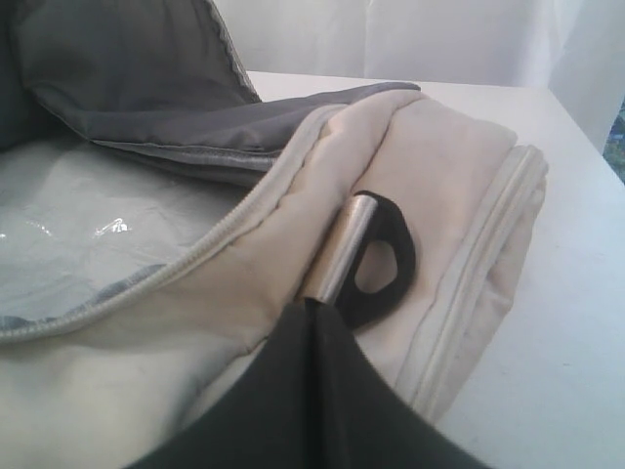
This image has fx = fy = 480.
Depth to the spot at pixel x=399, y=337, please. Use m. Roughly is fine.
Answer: Approximately 0.15 m
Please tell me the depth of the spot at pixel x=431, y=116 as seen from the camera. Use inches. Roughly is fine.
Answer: Approximately 8 in
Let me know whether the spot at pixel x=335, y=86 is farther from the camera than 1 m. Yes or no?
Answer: No
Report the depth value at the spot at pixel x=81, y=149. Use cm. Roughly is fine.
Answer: Approximately 36 cm
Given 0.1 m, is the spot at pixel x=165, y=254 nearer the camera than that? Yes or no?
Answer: No
